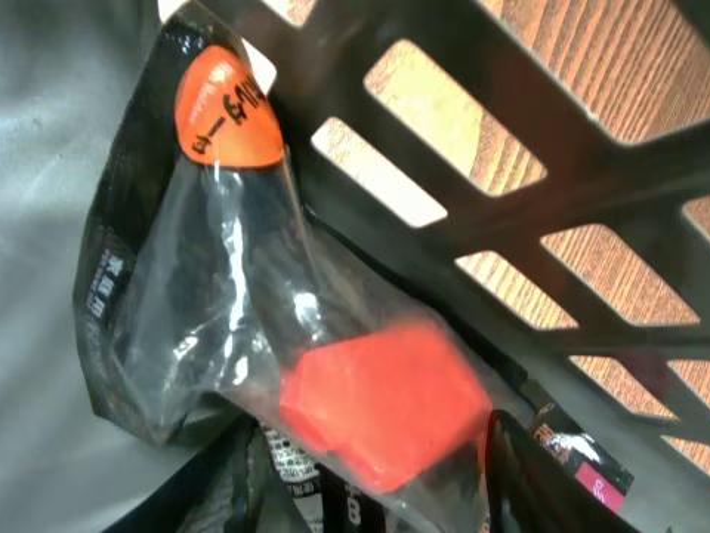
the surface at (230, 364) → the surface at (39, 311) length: 4.4 cm
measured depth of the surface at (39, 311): 9.0 cm
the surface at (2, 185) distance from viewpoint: 8.8 cm
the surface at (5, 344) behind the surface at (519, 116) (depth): 2.2 cm
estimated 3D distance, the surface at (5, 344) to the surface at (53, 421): 1.6 cm
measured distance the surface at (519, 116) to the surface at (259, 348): 5.1 cm
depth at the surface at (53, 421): 9.0 cm
